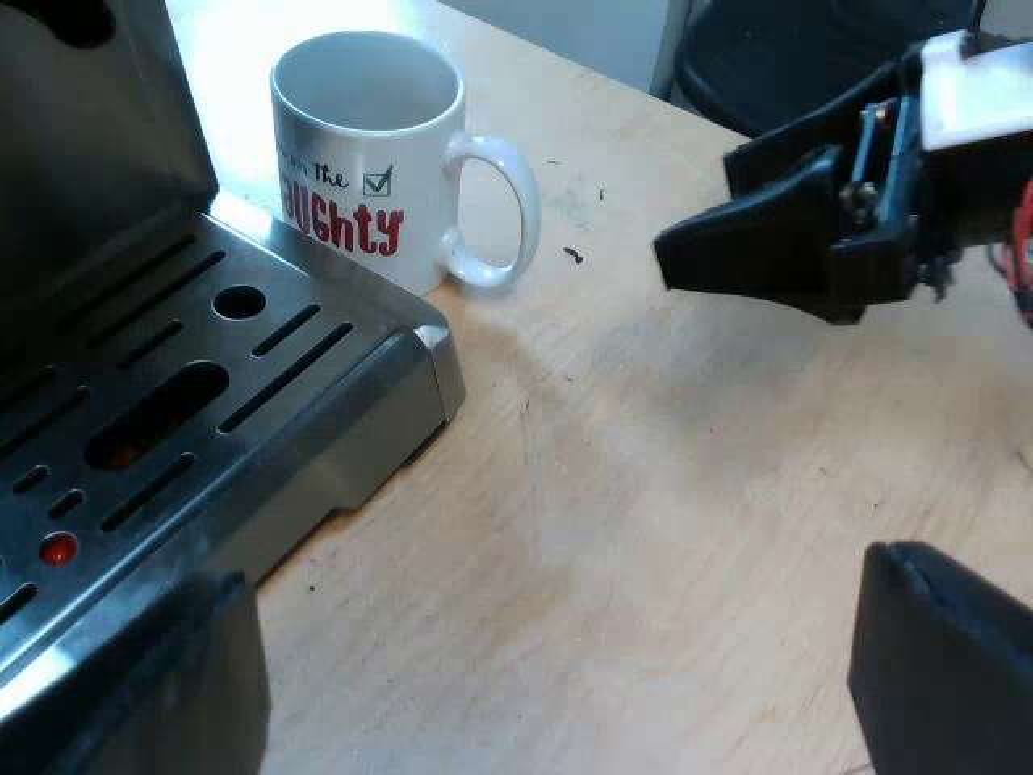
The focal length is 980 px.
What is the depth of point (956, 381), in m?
0.467
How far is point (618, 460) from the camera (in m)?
0.411
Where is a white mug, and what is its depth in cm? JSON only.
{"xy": [368, 154], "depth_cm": 39.0}
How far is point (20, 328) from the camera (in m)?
0.345
